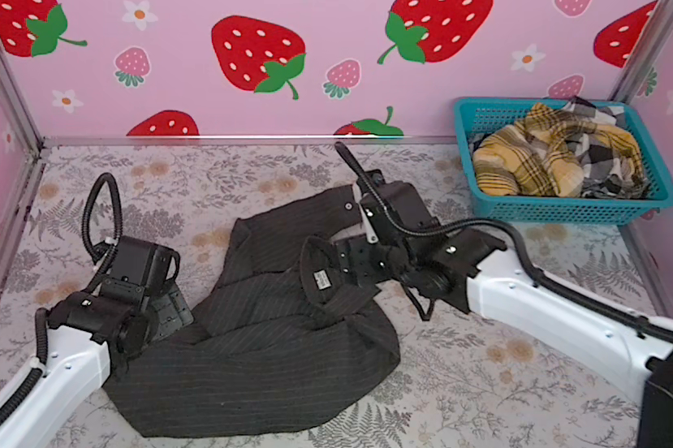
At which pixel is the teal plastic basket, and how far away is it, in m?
(473, 115), 1.176 m
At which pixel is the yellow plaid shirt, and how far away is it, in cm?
(501, 158), 105.2 cm
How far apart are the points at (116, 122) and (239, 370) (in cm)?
61.1
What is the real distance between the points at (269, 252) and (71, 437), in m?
0.427
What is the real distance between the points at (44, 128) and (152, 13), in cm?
38.2
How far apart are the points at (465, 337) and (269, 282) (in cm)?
33.0
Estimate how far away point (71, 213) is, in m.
1.116
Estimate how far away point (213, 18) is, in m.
1.061
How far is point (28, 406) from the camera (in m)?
0.489
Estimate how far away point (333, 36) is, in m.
1.093
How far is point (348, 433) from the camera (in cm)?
86.1
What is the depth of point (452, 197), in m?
1.151
